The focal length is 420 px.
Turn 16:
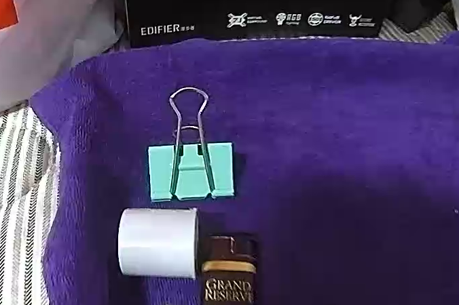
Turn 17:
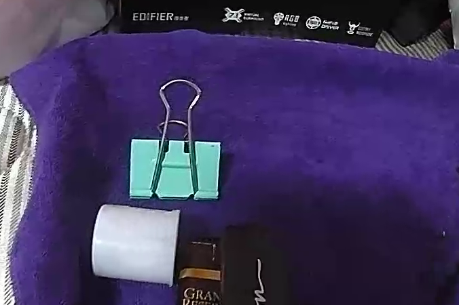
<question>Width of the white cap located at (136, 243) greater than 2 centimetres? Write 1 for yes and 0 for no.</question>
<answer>1</answer>
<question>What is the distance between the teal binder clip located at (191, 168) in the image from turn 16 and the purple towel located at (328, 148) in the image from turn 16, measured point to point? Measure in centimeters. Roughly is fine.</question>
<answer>about 8 centimetres</answer>
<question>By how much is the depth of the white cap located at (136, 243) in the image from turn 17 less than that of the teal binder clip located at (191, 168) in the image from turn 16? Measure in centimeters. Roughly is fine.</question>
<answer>5 centimetres</answer>
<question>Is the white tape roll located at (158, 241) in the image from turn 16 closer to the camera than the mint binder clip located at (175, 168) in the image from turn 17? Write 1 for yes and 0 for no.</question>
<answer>1</answer>
